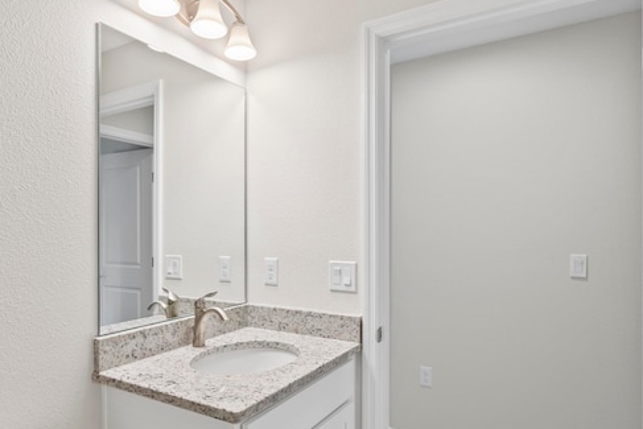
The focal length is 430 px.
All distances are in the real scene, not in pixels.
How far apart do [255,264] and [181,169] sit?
20.4 inches

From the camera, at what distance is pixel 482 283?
7.84 ft

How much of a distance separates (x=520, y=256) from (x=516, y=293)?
20 cm

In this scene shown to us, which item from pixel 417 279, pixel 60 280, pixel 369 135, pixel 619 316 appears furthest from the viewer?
pixel 417 279

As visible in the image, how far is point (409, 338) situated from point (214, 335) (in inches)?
52.7

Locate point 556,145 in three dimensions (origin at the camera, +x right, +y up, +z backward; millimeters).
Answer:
(1203, 350, -2251)

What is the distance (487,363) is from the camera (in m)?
2.36

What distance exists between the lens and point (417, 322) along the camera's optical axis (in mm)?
2555

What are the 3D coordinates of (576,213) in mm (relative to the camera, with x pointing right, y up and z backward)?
(1275, 4, -2191)

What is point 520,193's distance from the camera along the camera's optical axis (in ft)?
7.62

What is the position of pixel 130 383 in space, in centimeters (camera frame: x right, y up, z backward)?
(-55, -48, -117)

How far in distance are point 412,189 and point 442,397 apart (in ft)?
4.06

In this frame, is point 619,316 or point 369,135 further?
point 619,316

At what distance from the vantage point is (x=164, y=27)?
1549 mm

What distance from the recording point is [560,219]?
87.6 inches

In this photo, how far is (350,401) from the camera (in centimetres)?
155

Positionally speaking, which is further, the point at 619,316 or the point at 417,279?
the point at 417,279

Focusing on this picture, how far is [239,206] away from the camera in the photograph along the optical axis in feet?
6.15

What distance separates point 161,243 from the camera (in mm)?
1540

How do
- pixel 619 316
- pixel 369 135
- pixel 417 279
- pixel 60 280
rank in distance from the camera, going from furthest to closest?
pixel 417 279 → pixel 619 316 → pixel 369 135 → pixel 60 280

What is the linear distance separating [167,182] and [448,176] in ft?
5.30

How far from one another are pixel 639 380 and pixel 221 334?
77.2 inches

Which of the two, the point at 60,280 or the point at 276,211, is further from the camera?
the point at 276,211
